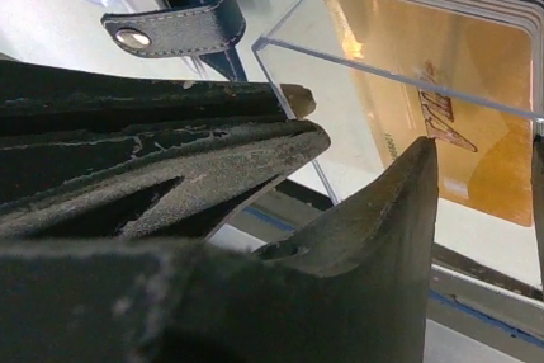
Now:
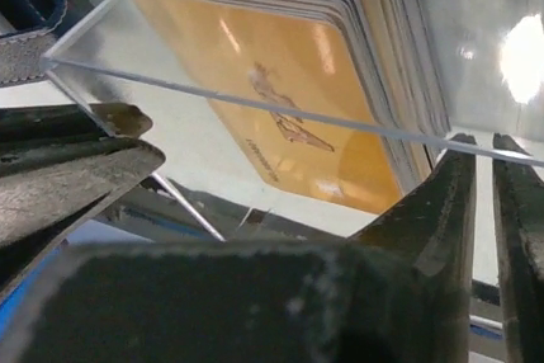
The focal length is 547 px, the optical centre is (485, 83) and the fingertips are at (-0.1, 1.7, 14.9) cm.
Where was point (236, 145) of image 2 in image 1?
[371, 138]
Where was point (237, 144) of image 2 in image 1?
[373, 137]
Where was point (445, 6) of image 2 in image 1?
out of view
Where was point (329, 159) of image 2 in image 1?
[468, 159]
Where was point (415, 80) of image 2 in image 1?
out of view
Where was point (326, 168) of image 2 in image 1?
[461, 168]
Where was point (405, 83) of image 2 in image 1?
out of view
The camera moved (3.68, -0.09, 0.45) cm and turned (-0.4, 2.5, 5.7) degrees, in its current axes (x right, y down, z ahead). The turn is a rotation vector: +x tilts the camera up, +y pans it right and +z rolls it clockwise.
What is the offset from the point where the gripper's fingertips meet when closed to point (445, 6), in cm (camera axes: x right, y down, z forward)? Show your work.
Same point in image 1: out of view, so can't triangulate
Depth ≈ 15.3 cm
Right of the camera = (x − centre x) × depth ÷ focal length = (445 − 485) × 15.3 ÷ 547 = -1.1 cm
Down from the camera = (y − centre y) × depth ÷ focal length = (6 − 83) × 15.3 ÷ 547 = -2.2 cm
Offset = (right, down, depth) − fingertips = (-1.1, -2.2, 15.3) − (-0.1, 1.7, 14.9) = (-1.0, -3.9, 0.4) cm
Is that point where the fingertips would close? no
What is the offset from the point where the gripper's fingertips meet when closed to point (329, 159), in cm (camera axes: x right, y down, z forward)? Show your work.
Same point in image 1: (468, 159)
Lens distortion: small
Corrected for the turn = (468, 159) rotated by (0.4, -2.5, -5.7) degrees = (452, 158)
Shift in x = 452 − 329 = 123 px
Pixels from centre = 452 − 485 = -33 px
Depth = (focal length × move right − pixels from centre × move ahead) ÷ shift = (547 × 3.68 − (-33) × 0.45) ÷ 123 = (2012.96 − (-14.85)) ÷ 123 = 2027.81 ÷ 123 = 16.5 cm
Right of the camera = (x − centre x) × depth ÷ focal length = (329 − 485) × 16.5 ÷ 547 = -4.7 cm
Down from the camera = (y − centre y) × depth ÷ focal length = (159 − 83) × 16.5 ÷ 547 = 2.3 cm
Offset = (right, down, depth) − fingertips = (-4.7, 2.3, 16.5) − (-0.1, 1.7, 14.9) = (-4.6, 0.6, 1.6) cm
Is that point where the fingertips would close? maybe
